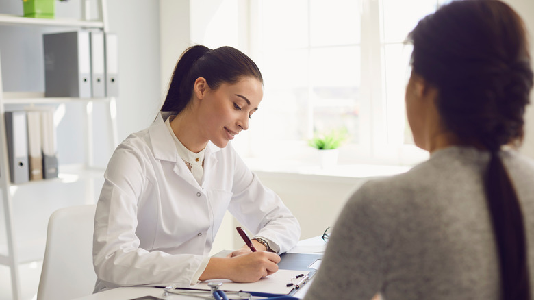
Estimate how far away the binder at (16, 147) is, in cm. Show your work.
Edges: (15, 111), (20, 183)
Physical size ≈ 30.5 cm
Apparent size = √((20 − 15)² + (183 − 111)²) = 72 px
Focal length ≈ 540 px
Depth = focal length × physical size / apparent size = 540 × 30.5 / 72 = 228.8 cm
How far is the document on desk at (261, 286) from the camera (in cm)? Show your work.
Edges: (200, 282), (306, 281)
Physical size ≈ 25.2 cm
Apparent size = √((306 − 200)² + (282 − 281)²) = 106 px
Depth = focal length × physical size / apparent size = 540 × 25.2 / 106 = 128.4 cm
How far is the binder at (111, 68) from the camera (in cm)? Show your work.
Edges: (111, 32), (112, 96)
Physical size ≈ 30.7 cm
Apparent size = √((112 − 111)² + (96 − 32)²) = 64 px
Depth = focal length × physical size / apparent size = 540 × 30.7 / 64 = 259.0 cm
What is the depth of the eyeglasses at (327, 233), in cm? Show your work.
Edges: (330, 226), (324, 242)
Physical size ≈ 5.7 cm
Apparent size = √((330 − 324)² + (242 − 226)²) = 17 px
Depth = focal length × physical size / apparent size = 540 × 5.7 / 17 = 181.1 cm
